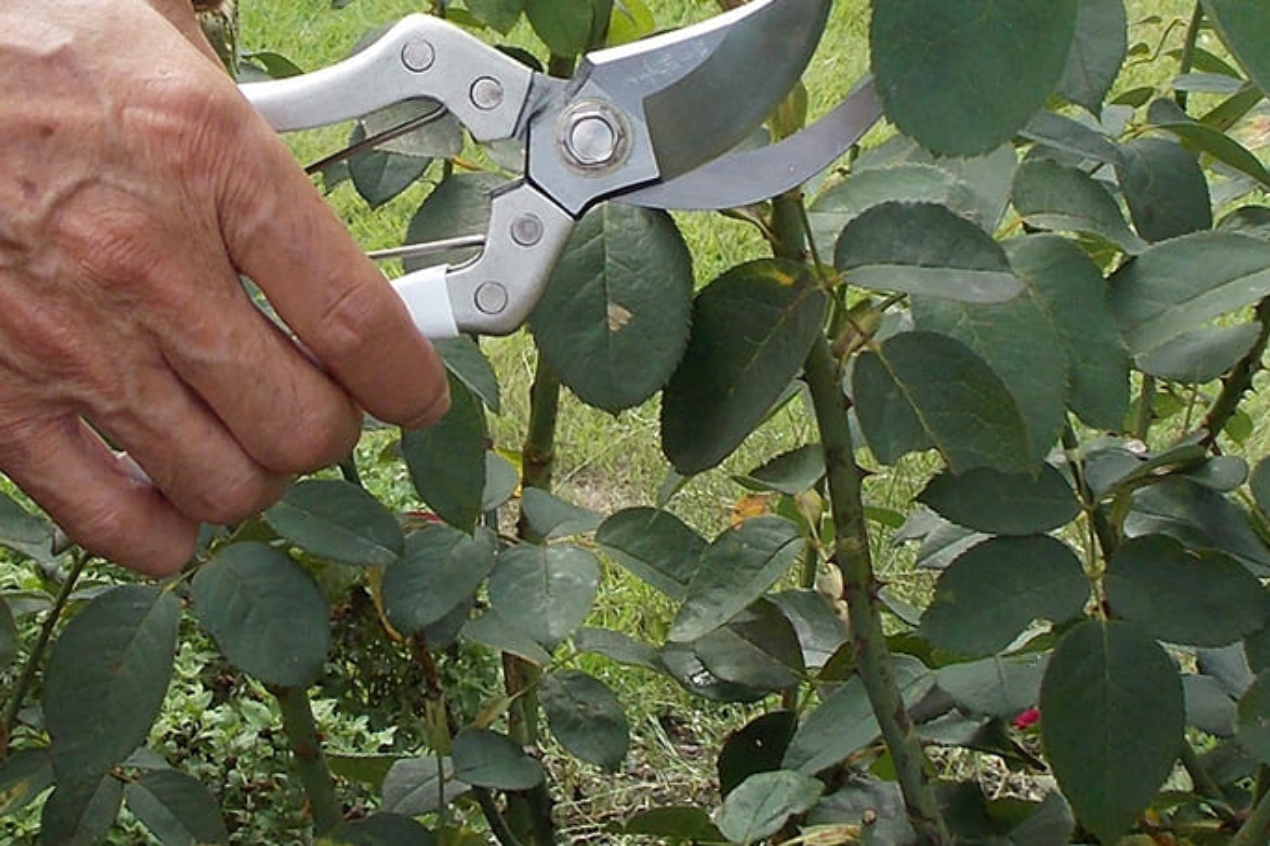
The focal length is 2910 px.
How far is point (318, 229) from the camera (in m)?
0.571
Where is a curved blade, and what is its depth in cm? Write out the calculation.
Position in the image: (767, 162)
Edge pixels: (631, 205), (882, 110)
Size in the image = √((882 - 631)² + (205 - 110)²) = 268 px
Physical size ≈ 5.6 cm
Depth = focal length × physical size / size in the image = 2910 × 5.6 / 268 = 60.8 cm
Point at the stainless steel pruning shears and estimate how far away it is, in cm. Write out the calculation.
Position in the image: (588, 131)
Edge pixels: (276, 125), (867, 86)
Size in the image = √((867 - 276)² + (125 - 86)²) = 592 px
Physical size ≈ 12.4 cm
Depth = focal length × physical size / size in the image = 2910 × 12.4 / 592 = 61.0 cm
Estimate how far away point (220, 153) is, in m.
0.558
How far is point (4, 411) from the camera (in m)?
0.576
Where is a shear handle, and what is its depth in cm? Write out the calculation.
Position in the image: (406, 75)
Edge pixels: (242, 90), (532, 75)
Size in the image = √((532 - 242)² + (90 - 75)²) = 290 px
Physical size ≈ 6.2 cm
Depth = focal length × physical size / size in the image = 2910 × 6.2 / 290 = 62.2 cm
